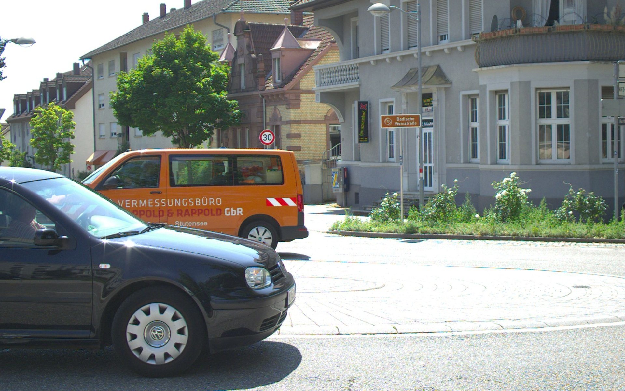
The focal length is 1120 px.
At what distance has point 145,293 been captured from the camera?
7.80m

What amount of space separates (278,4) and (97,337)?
6820 cm

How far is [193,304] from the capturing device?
7.48m

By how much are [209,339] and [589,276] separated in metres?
9.78

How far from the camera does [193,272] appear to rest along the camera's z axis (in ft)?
24.8

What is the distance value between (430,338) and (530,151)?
24.0m

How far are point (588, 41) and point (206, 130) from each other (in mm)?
27165

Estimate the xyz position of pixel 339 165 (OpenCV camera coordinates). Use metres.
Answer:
(1.40, -1.27, 53.55)

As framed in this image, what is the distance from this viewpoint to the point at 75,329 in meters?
7.66

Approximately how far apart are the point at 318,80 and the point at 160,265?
46.0m

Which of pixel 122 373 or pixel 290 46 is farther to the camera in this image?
pixel 290 46

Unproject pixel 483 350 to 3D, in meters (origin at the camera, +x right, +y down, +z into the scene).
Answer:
(1.36, 1.24, 8.73)

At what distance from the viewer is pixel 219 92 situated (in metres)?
54.8

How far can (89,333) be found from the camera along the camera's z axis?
7.49 meters

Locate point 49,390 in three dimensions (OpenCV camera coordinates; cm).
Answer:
(-172, 130, 735)

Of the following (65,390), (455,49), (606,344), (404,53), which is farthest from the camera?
(404,53)

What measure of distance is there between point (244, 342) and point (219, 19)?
69.8 meters

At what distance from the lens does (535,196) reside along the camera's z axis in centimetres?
2612

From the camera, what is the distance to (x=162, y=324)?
748 cm

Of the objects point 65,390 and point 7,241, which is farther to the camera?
point 7,241

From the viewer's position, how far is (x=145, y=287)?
7.54 metres

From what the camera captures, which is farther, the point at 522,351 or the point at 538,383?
the point at 522,351

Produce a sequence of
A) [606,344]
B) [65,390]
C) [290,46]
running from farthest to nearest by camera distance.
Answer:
[290,46]
[606,344]
[65,390]
